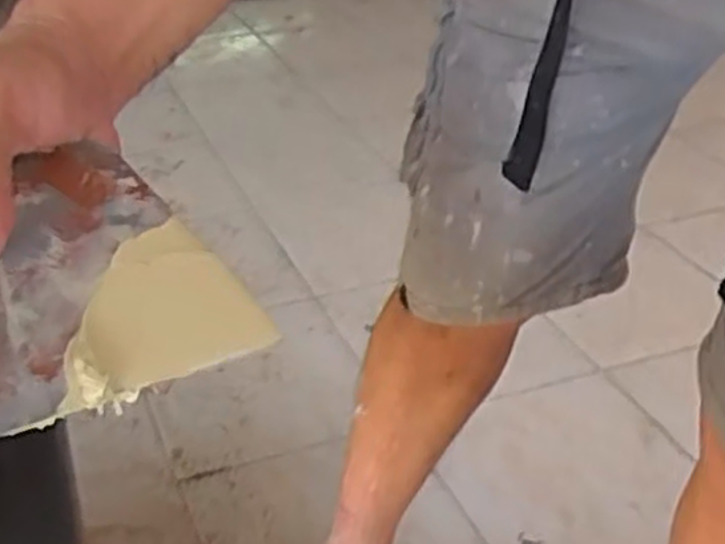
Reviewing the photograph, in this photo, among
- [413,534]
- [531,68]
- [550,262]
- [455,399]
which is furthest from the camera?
[413,534]

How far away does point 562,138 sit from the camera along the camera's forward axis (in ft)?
2.036

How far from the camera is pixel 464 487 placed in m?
1.148

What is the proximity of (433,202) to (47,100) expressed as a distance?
15.72 inches

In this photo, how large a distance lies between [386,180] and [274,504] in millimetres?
1097

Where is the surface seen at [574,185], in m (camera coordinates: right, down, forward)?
(0.138, -0.058, 0.635)

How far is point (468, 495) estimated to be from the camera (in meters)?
1.137

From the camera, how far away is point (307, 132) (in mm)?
2002

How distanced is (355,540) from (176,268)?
63.4cm

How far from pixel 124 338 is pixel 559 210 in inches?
16.78

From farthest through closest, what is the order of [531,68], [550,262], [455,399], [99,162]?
[455,399], [550,262], [531,68], [99,162]

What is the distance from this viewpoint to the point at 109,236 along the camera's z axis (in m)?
0.299

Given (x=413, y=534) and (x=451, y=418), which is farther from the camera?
(x=413, y=534)

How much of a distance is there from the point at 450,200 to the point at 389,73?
213.5 centimetres

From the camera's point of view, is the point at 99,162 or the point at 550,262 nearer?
the point at 99,162

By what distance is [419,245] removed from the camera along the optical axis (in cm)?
68.6

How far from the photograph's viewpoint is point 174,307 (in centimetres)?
29.0

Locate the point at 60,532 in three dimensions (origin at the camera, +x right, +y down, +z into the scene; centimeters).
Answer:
(-8.8, 7.6, 26.8)

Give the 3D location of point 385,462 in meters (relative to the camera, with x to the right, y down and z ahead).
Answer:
(0.018, 0.163, 0.819)

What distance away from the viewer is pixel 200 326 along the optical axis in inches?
11.41

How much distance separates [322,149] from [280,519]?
42.19 inches

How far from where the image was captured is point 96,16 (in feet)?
1.160

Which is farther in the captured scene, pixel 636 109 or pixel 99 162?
pixel 636 109
